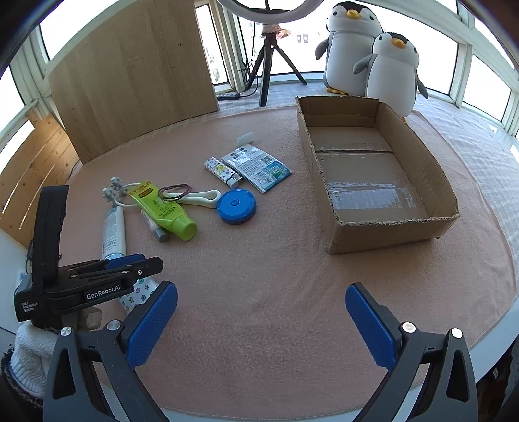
- If a spotlight crossed the photo starting at the right edge, would it light the cardboard box @ (382, 191) before or after lighting the centre?
= before
- Is the cardboard box @ (382, 191) less or more of a hazard to an arm working on the right side of the view than to one on the left?
= more
